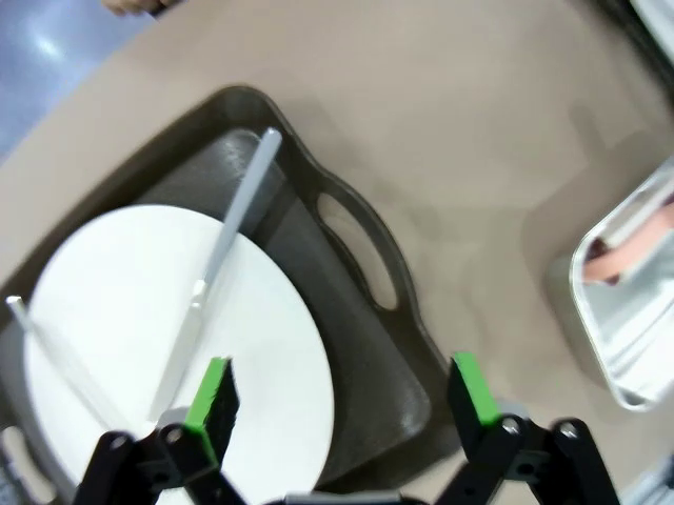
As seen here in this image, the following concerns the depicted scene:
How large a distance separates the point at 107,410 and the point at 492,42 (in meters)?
0.42

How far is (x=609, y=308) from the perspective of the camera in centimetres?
23.5

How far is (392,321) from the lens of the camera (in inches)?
9.54

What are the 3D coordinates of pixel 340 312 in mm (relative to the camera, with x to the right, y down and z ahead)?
(3, 35, 247)

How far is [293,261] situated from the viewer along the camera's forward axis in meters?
0.25

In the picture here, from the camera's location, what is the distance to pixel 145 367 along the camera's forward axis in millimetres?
242

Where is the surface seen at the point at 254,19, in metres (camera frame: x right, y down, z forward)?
(-0.068, -0.199, 0.271)

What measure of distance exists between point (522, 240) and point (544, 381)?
10.3 centimetres

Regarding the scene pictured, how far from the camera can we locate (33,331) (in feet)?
0.79

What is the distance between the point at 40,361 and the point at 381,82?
350 millimetres

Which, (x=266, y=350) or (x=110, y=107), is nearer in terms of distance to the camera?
(x=266, y=350)

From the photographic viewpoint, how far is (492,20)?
0.26m

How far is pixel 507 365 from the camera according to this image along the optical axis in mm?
239

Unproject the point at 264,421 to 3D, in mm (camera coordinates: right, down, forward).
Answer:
(-46, 105, 230)

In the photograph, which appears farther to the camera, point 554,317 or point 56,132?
point 56,132

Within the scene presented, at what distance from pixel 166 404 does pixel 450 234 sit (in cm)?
23.0

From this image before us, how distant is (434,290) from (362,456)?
12.4 cm

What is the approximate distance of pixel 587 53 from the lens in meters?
0.25

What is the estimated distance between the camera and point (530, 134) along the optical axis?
0.25 m

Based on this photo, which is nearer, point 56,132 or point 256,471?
point 256,471

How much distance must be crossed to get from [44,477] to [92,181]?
0.30 metres
